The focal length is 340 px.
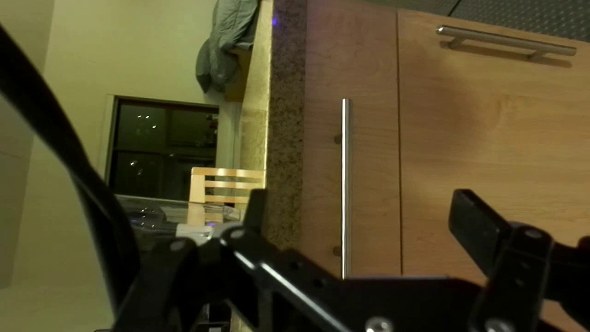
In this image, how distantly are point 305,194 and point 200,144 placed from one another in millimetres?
4995

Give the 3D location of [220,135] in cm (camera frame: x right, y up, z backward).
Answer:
(-107.9, 43.6, -477.1)

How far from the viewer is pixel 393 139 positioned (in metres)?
0.420

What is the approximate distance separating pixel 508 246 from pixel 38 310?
5311 millimetres

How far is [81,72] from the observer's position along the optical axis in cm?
465.2

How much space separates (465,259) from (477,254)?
326 millimetres

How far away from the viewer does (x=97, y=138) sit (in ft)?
15.379

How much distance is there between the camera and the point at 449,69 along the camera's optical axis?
1.510 feet

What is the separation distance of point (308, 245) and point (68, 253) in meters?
4.983

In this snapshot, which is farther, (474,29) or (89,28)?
(89,28)

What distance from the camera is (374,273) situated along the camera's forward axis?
1.266 feet

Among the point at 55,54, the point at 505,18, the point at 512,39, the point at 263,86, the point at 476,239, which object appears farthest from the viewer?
the point at 55,54

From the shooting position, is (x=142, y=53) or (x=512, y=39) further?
(x=142, y=53)

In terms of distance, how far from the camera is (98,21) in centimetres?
474.1

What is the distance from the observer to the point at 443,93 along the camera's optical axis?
452 millimetres

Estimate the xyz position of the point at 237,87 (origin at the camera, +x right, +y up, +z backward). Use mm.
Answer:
(-806, 1075, -4583)

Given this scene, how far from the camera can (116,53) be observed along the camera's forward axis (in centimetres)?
479.7

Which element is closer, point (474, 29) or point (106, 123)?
point (474, 29)

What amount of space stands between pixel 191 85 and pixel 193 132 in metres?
0.704

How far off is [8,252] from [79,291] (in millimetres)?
911

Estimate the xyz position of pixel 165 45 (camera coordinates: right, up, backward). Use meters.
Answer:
(-1.943, 1.788, -5.007)

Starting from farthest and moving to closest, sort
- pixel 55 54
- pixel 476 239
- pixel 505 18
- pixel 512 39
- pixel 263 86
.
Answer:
1. pixel 55 54
2. pixel 505 18
3. pixel 512 39
4. pixel 263 86
5. pixel 476 239

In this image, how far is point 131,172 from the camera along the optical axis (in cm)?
485.6
